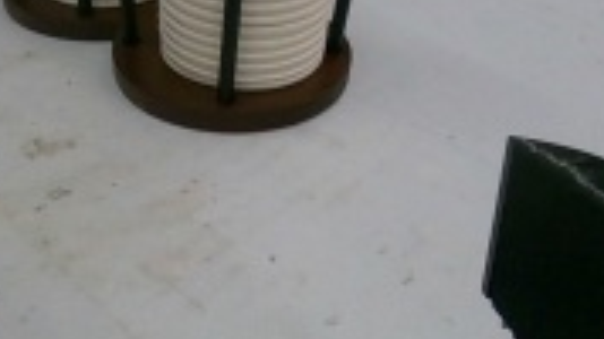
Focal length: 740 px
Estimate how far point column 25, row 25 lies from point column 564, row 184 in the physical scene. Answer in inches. 12.4
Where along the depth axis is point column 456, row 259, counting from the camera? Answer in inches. 10.0
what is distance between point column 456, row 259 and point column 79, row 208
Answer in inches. 5.1
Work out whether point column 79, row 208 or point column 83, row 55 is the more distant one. point column 83, row 55
